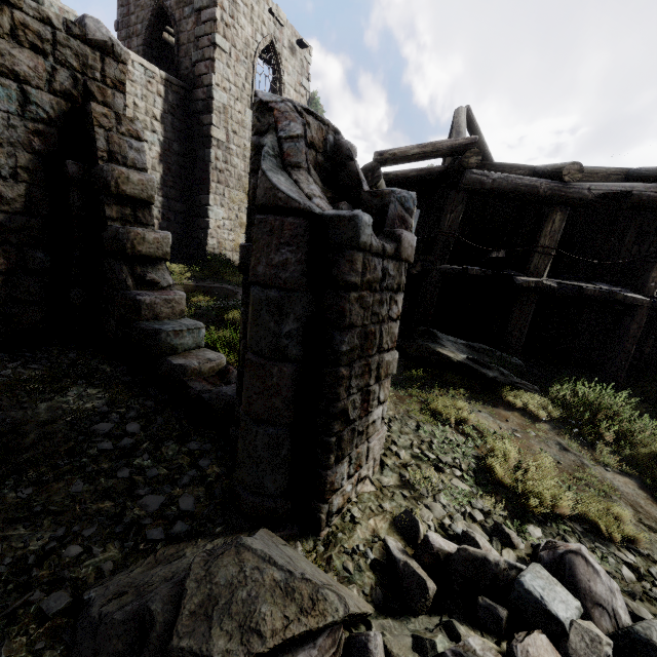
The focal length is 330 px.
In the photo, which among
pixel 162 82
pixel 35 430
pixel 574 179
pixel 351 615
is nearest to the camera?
pixel 351 615

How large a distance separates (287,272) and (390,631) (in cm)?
284

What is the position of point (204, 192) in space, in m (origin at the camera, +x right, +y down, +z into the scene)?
(-4.75, -5.22, 12.62)

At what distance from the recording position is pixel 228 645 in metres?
1.76

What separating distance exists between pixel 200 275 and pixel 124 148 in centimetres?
630

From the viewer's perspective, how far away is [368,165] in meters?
8.19

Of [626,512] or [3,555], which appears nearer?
[3,555]

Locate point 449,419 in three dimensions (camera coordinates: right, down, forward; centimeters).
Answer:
(205, 154, 557)

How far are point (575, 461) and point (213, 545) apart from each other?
5538 millimetres

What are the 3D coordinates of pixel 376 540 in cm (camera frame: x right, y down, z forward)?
(47, 208, 322)

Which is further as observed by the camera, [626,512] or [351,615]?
[626,512]

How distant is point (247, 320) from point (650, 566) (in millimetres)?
5191

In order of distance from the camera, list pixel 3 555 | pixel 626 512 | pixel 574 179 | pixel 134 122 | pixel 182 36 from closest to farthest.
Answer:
1. pixel 3 555
2. pixel 626 512
3. pixel 134 122
4. pixel 574 179
5. pixel 182 36

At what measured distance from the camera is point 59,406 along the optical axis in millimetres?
4156

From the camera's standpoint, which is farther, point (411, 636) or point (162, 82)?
point (162, 82)

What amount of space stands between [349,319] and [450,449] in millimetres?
3243

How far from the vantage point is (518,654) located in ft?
6.66

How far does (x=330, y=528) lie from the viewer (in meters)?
3.26

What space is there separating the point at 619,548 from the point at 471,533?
2.04m

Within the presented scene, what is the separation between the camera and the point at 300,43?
15211 millimetres

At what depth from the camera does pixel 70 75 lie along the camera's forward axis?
5.30 m

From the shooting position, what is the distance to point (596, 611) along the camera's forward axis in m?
2.60

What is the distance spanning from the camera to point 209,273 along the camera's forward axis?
12086 millimetres
